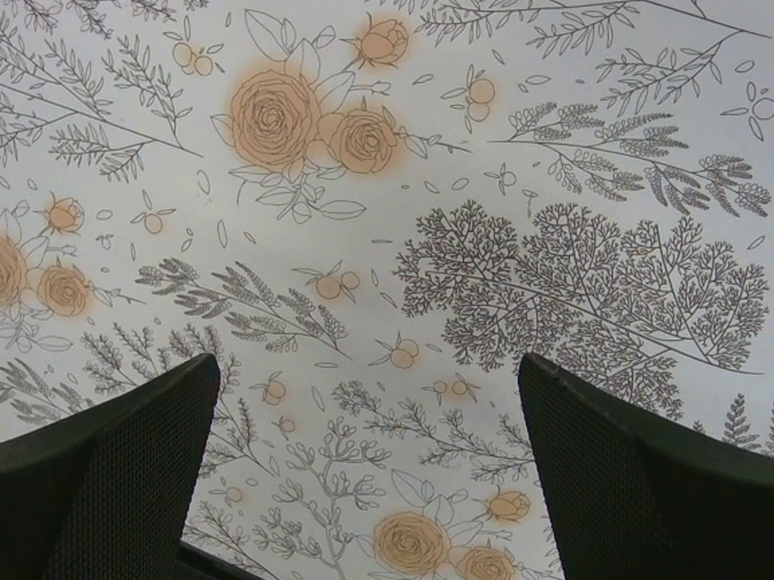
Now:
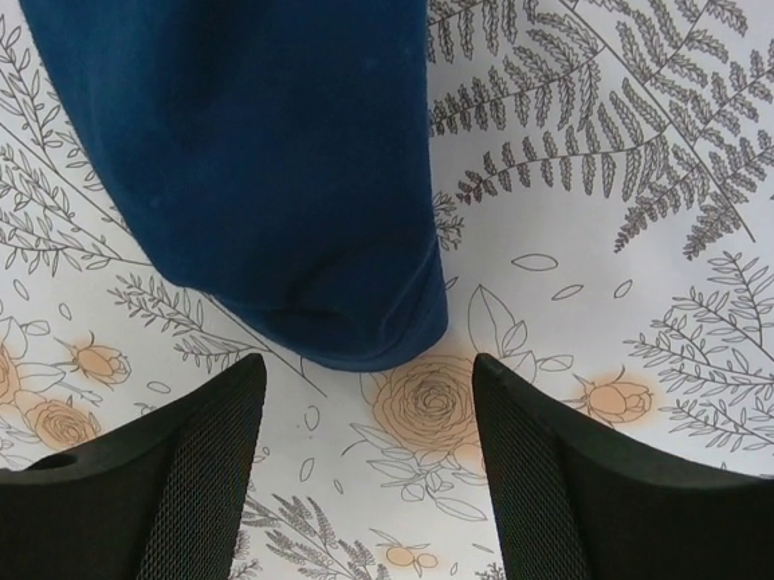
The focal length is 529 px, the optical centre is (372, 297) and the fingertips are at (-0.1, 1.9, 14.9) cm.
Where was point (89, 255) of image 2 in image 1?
[30, 131]
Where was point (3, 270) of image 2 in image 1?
out of view
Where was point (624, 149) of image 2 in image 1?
out of view
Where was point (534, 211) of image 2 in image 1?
out of view
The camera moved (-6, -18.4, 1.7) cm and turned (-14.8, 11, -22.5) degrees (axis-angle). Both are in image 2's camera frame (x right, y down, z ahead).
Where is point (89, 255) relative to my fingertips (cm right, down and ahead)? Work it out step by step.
Match in image 1: (30, 131)
Lens distortion: small
Without the rotation = (30, 131) rotated by (14.8, -11, 22.5) degrees = (-58, -275)
Parallax in y = -275 - 255 = -530 px
Pixels from centre = -275 - 297 = -572 px
Depth = (focal length × move down - pixels from centre × move ahead) / parallax = (529 × (-18.4) - (-572) × 1.7) / (-530) = (-9733.6 - (-972.4)) / (-530) = -8761.2 / (-530) = 16.5 cm
Right of the camera = (x - centre x) × depth / focal length = (89 - 372) × 16.5 / 529 = -8.8 cm
Down from the camera = (y - centre y) × depth / focal length = (255 - 297) × 16.5 / 529 = -1.3 cm
Offset = (right, down, depth) - fingertips = (-8.8, -1.3, 16.5) - (-0.1, 1.9, 14.9) = (-8.7, -3.2, 1.6) cm
Between the fingers? no
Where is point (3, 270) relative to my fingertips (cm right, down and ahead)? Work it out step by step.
Match in image 1: out of view, so can't triangulate
Depth by eye ≈ 16.9 cm
Right of the camera ≈ -12.0 cm
Down from the camera ≈ -0.9 cm
Offset = (right, down, depth) - fingertips = (-12.0, -0.9, 16.9) - (-0.1, 1.9, 14.9) = (-11.9, -2.8, 2.0) cm
Between the fingers? no
